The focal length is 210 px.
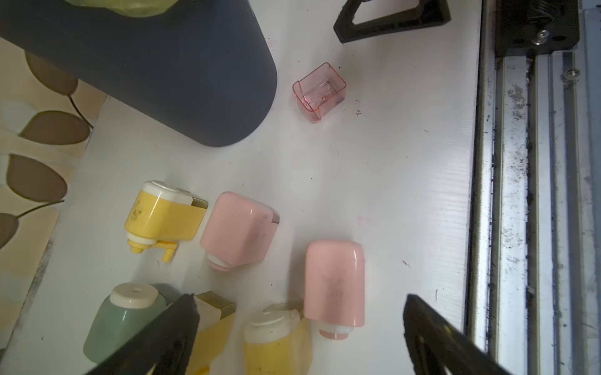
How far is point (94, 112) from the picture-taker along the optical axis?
47.7cm

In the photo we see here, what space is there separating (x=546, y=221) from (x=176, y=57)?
1.264ft

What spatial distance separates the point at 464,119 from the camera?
9.90 inches

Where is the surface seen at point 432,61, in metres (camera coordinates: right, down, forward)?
(0.176, -0.157, 0.279)

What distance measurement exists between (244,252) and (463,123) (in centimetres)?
28.9

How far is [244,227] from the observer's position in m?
0.217

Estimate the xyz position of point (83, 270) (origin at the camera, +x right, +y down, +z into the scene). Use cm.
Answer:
(-38.5, 14.0, 37.1)

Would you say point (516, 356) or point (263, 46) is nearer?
point (516, 356)

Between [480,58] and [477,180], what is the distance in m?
0.153

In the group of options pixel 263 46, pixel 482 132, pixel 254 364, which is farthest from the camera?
pixel 263 46

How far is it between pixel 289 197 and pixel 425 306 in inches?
8.77

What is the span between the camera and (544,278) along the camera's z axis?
199 mm

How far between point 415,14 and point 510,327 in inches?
10.70

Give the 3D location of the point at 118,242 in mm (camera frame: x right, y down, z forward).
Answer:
(-314, 90, 362)

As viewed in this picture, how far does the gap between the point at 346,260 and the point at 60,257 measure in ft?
1.782

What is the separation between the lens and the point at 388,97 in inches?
11.18

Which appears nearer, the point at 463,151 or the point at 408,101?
the point at 463,151

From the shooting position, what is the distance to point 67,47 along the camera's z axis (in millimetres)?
157

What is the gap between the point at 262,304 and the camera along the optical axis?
10.53 inches

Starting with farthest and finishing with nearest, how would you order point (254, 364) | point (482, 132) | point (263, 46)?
point (263, 46) > point (482, 132) > point (254, 364)

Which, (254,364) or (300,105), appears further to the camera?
(300,105)

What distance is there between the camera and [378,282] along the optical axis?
237 millimetres

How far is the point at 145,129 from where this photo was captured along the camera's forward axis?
0.410 metres
